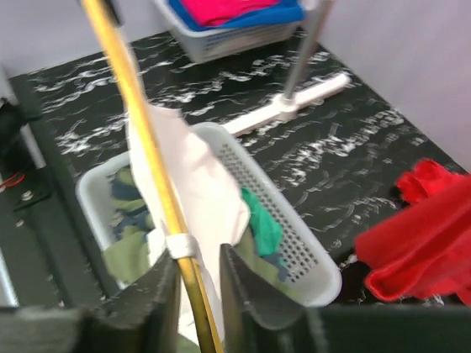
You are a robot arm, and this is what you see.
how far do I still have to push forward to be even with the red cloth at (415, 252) 11.6 centimetres.
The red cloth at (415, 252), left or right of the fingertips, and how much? Right by 24.2 centimetres.
